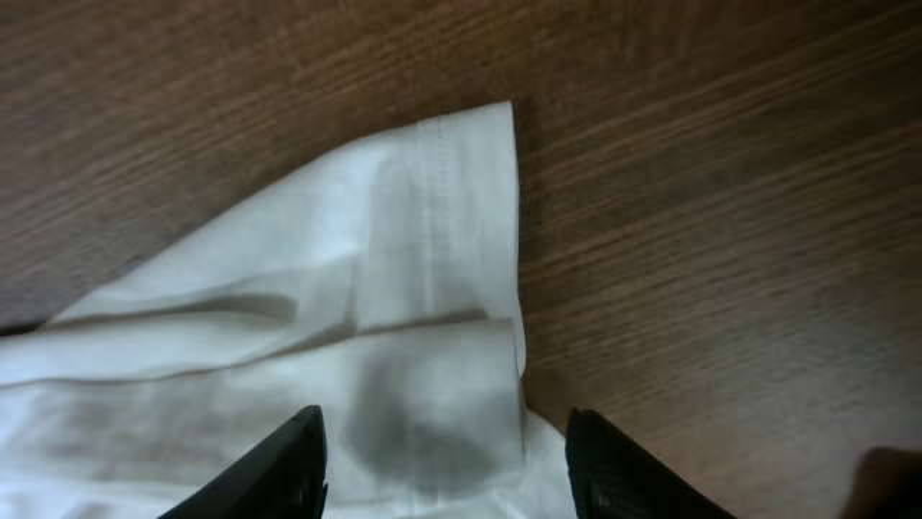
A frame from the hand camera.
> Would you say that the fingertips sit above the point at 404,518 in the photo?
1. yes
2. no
1.
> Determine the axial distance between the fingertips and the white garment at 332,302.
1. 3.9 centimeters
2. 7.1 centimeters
1.
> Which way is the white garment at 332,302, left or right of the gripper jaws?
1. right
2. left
2.
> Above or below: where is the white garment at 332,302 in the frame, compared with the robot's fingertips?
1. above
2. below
1.
